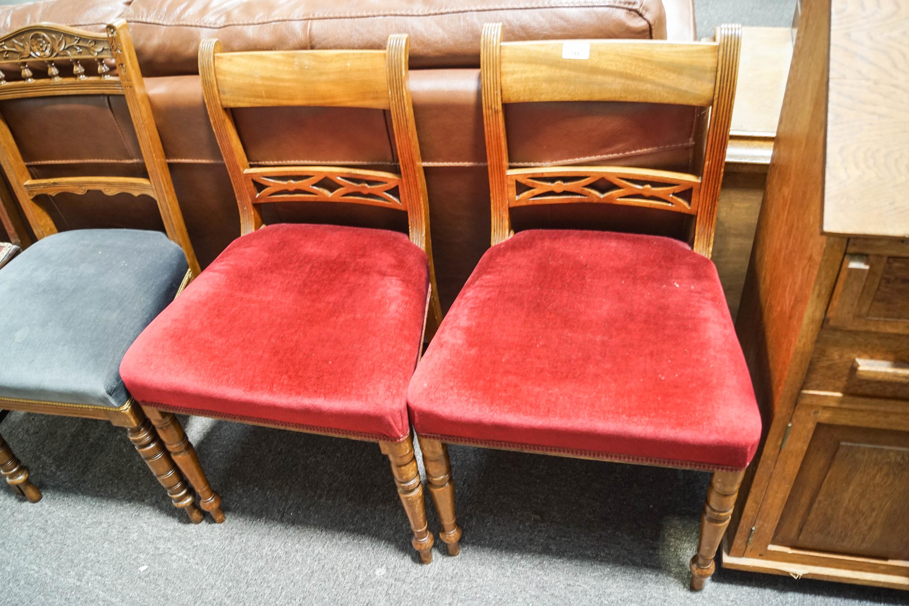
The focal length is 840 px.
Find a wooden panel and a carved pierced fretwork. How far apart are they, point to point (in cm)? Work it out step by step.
Wooden panel: pixel (609, 73), depth ≈ 139.3 cm
Carved pierced fretwork: pixel (604, 188), depth ≈ 158.2 cm
Gap in the image plane ≈ 16.6 cm
Depth gap = 158.2 − 139.3 = 18.9 cm
Total distance = √(gap in the image plane² + depth gap²) = √(16.6² + 18.9²) = 25.2 cm
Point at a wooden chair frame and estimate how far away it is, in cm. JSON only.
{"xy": [628, 183], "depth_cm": 147.6}
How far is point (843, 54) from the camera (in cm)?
109.4
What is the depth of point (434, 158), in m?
1.579
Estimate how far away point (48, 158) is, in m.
1.761
